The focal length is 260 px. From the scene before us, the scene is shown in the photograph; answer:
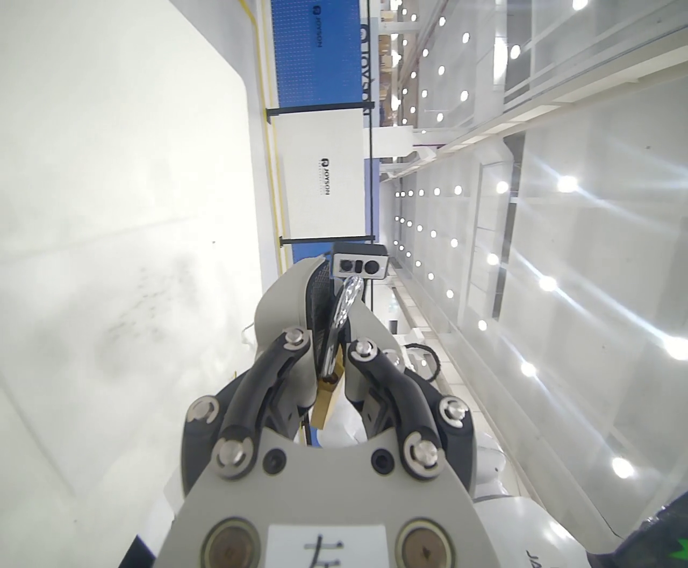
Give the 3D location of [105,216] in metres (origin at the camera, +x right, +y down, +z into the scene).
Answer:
(-0.215, -0.063, 0.230)

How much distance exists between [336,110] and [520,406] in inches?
253.98

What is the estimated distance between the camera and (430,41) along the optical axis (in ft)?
20.490

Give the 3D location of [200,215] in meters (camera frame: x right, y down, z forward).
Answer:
(-0.205, -0.106, 0.390)

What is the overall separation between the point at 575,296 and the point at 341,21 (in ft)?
17.034

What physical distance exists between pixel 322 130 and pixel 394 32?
6337 mm

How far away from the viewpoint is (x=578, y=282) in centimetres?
407.4

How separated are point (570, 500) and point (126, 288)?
727.7cm

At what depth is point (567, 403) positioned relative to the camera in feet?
14.278

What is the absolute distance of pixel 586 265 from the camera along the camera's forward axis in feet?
12.877

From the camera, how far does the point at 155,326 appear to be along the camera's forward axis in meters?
0.296

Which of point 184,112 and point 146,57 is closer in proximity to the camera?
point 146,57

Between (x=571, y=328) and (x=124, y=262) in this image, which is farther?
(x=571, y=328)

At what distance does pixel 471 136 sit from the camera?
5372 millimetres

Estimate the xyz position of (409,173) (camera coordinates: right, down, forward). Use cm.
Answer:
(213.1, -312.3, 719.5)

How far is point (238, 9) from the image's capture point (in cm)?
189.3

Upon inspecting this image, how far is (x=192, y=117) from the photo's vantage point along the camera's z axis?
358 mm

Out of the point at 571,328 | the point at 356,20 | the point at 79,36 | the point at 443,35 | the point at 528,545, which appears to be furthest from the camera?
the point at 443,35

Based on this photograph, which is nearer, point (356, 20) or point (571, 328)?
point (356, 20)

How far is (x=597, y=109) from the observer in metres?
3.464

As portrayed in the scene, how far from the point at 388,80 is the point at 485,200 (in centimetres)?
450.8

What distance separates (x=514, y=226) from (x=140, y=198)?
6.212m

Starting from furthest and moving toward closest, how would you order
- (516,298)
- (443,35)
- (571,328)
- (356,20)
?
1. (443,35)
2. (516,298)
3. (571,328)
4. (356,20)
